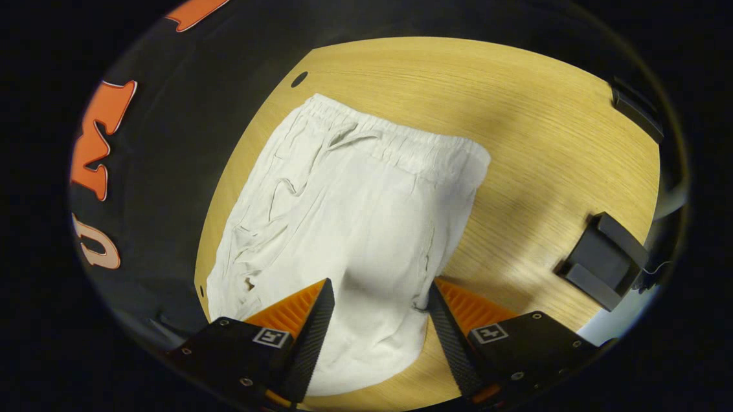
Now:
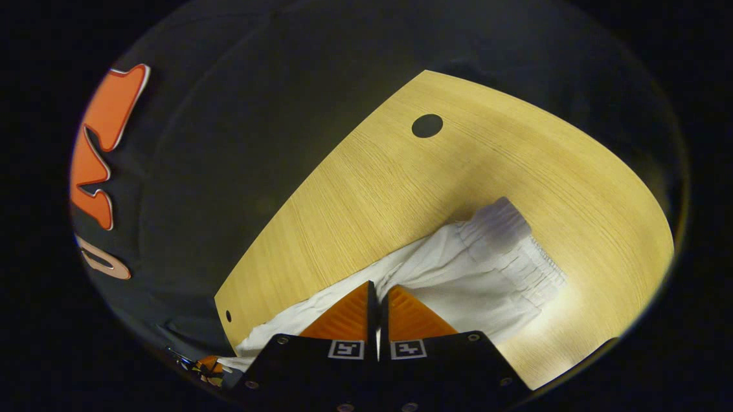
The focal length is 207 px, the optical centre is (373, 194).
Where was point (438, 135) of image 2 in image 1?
[304, 81]
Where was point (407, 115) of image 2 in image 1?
[291, 79]
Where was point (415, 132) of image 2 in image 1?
[292, 86]
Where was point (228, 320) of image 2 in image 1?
[202, 295]
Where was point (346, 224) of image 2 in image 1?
[253, 154]
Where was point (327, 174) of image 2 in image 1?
[248, 134]
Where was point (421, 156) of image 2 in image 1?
[296, 97]
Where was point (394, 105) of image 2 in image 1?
[288, 77]
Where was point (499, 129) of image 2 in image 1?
[339, 61]
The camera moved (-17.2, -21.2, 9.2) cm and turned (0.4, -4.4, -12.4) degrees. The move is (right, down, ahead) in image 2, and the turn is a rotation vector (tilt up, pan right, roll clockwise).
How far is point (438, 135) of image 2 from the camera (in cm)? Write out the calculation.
Same point in image 1: (304, 81)
Lens distortion: too large to triangulate
Depth by eye ≈ 32.4 cm
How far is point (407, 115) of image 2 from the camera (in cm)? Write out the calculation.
Same point in image 1: (291, 79)
Lens distortion: too large to triangulate
Depth by eye ≈ 38.4 cm
